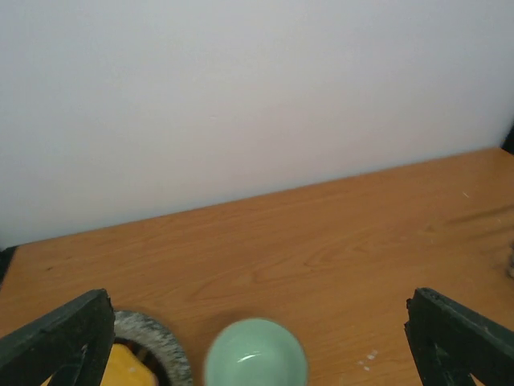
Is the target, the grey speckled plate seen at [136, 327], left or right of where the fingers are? left
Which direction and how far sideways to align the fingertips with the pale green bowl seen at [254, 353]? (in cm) left 0.4 cm
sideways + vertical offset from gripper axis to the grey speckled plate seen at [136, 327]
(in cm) left 17.2 cm, down 28.7 cm
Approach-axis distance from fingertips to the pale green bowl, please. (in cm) 20.7 cm
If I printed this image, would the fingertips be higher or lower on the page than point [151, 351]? higher
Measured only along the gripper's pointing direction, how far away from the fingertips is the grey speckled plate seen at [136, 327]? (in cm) 25.1 cm
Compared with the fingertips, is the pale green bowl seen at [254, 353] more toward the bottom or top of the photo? bottom
